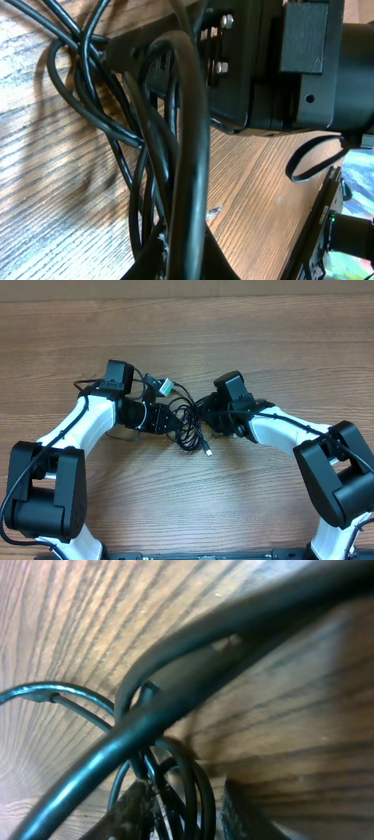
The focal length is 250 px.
From the viewpoint of this shot, is the surface at x=192, y=794 under 10 cm away?
[A] No
[B] Yes
Answer:
B
For the log: distance between the surface at x=208, y=594 and the surface at x=44, y=610?
[A] 21.5 cm
[B] 82.3 cm
[C] 42.0 cm
[D] 11.0 cm
Answer:
D
Tell me which of the surface at x=88, y=705 and the surface at x=221, y=598 sits nearer to the lens.
[A] the surface at x=221, y=598
[B] the surface at x=88, y=705
Answer:
A
What's the additional depth of the surface at x=44, y=610 compared with the surface at x=242, y=698?
[A] 6.1 cm
[B] 2.8 cm
[C] 8.9 cm
[D] 4.1 cm
Answer:
A
If I'm looking through this camera, how far away is the surface at x=209, y=649?
[A] 7.9 cm
[B] 16.3 cm
[C] 11.4 cm
[D] 23.4 cm
Answer:
A
Q: distance between the surface at x=209, y=649 and the surface at x=192, y=794?
[A] 4.5 cm
[B] 6.4 cm
Answer:
A
depth from camera for the surface at x=208, y=594
[A] 5.0 cm
[B] 7.7 cm
Answer:
B
